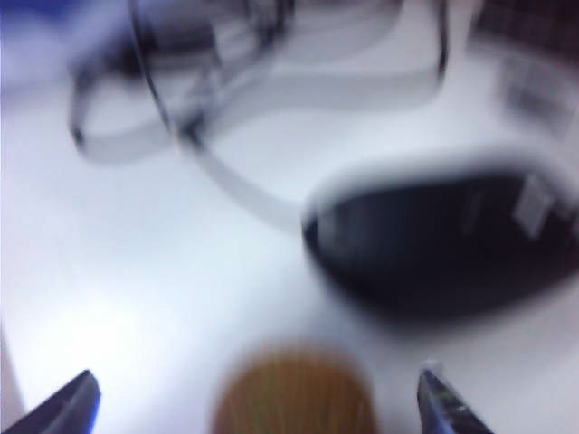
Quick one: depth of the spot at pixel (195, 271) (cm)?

I'd say 19.1 centimeters.

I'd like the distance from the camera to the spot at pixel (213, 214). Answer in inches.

It's 8.2 inches away.

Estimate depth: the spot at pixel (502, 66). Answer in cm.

About 23.9 centimeters from the camera.

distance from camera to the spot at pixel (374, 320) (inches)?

Roughly 6.5 inches from the viewpoint.

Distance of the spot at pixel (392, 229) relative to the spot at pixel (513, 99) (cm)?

Looks like 13.8 centimeters.

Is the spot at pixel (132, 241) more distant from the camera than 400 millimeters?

no

